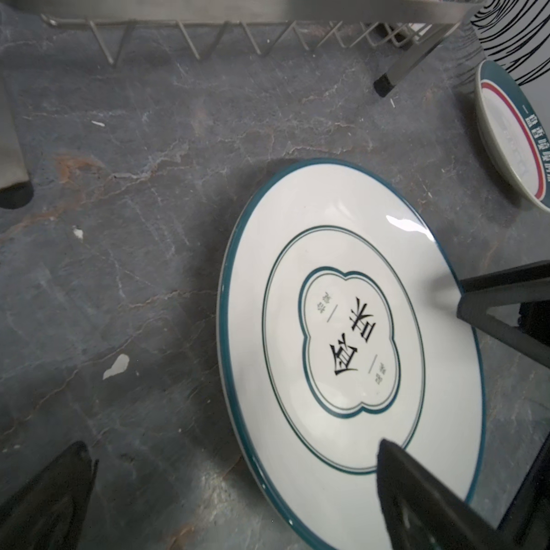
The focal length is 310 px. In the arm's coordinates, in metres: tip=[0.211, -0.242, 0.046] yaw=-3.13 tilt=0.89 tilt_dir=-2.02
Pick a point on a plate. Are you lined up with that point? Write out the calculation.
Plate: at (347, 333)
Where the gripper would land if it went straight down: (183, 437)
Offset right in the picture ≈ 0.098 m
Offset up in the picture ≈ 0.046 m
Picture right, in the arm's axes = (cos(yaw), sin(yaw)) = (cos(-3.13), sin(-3.13)) = (-1.000, -0.012)
Picture up, in the arm's axes = (-sin(yaw), cos(yaw)) = (0.012, -1.000)
Move = offset right × picture right + offset up × picture up = 0.098 × (-1.000, -0.012) + 0.046 × (0.012, -1.000) = (-0.097, -0.047) m
Goal = tip + move = (0.211, -0.242) + (-0.097, -0.047) = (0.114, -0.289) m
Length of the move = √((-0.097)² + (-0.047)²) = 0.108 m
Lined up (within 0.02 m)? 0.108 ≥ 0.02, so no
